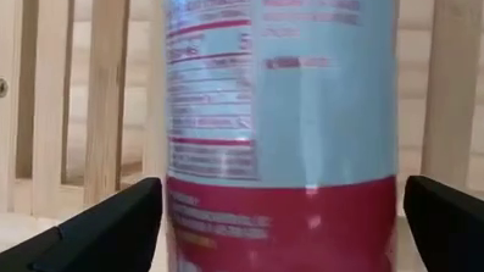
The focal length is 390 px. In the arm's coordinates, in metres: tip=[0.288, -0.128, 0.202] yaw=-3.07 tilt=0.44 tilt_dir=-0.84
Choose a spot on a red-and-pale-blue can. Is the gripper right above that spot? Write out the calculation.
Red-and-pale-blue can: at (282, 103)
Where the gripper would land: (287, 189)
Error right in the image ≈ 0.006 m
Error up in the image ≈ 0.023 m
Image right, in the arm's axes = (cos(yaw), sin(yaw)) = (cos(-3.07), sin(-3.07)) = (-0.997, -0.072)
Image up, in the arm's axes = (-sin(yaw), cos(yaw)) = (0.072, -0.997)
Move = error right · image right + error up · image up = 0.006 · (-0.997, -0.072) + 0.023 · (0.072, -0.997) = (-0.004, -0.023) m
Target = tip + move = (0.288, -0.128) + (-0.004, -0.023) = (0.284, -0.151) m
Length of the move = √((-0.004)² + (-0.023)²) = 0.023 m
Lined up (within 0.02 m)? 0.023 ≥ 0.02, so no
